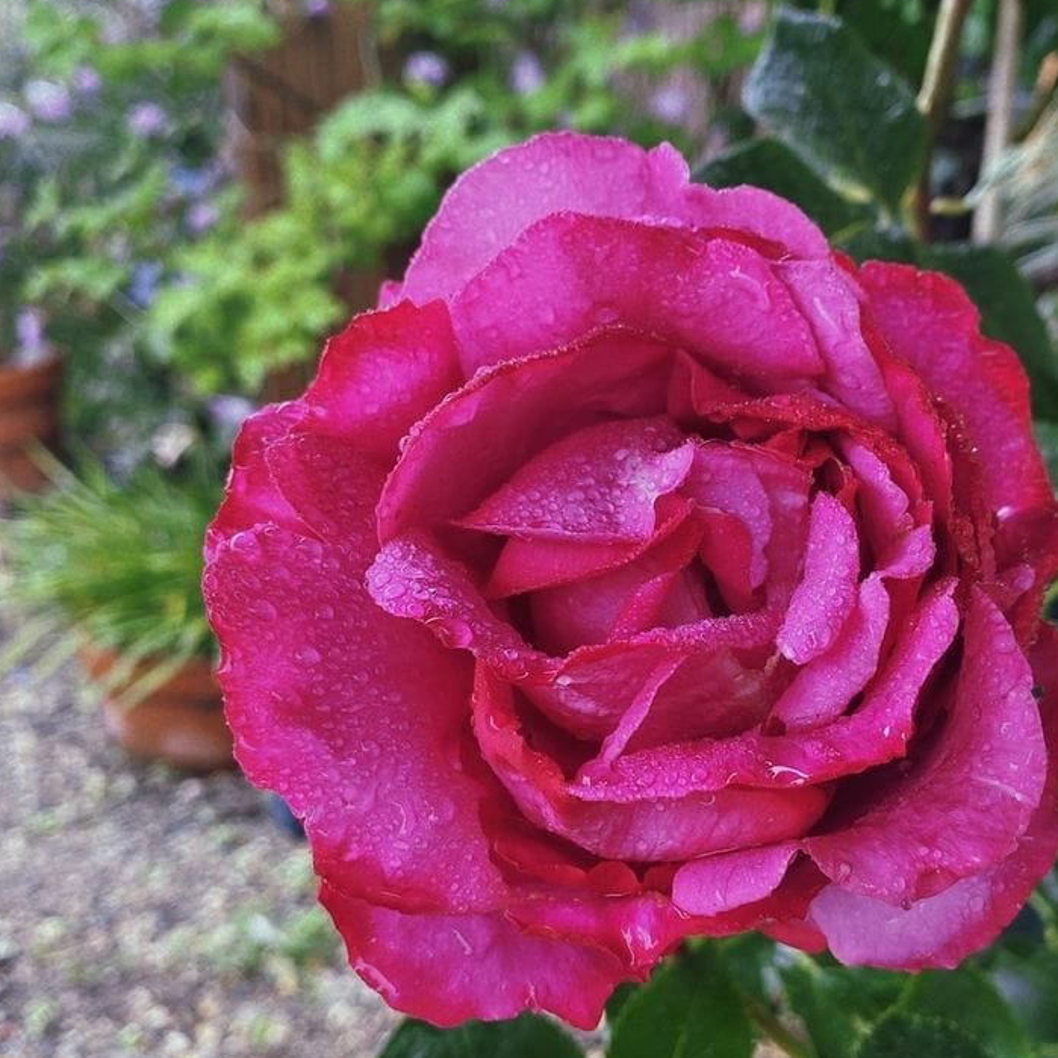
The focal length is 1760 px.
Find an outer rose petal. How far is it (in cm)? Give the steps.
Position in the image: (344, 686)
Opposite edges: (239, 438), (439, 907)
Size in pixels = √((439 − 239)² + (907 − 438)²) = 510 px
Actual size ≈ 5.7 cm
Depth = focal length × actual size ÷ size in pixels = 1760 × 5.7 ÷ 510 = 19.7 cm
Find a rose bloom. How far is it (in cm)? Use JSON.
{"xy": [647, 600], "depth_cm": 19.7}
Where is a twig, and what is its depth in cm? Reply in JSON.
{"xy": [1002, 87], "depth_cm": 41.2}
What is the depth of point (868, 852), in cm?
19.1
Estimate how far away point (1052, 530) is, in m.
0.21
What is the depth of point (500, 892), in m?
0.20
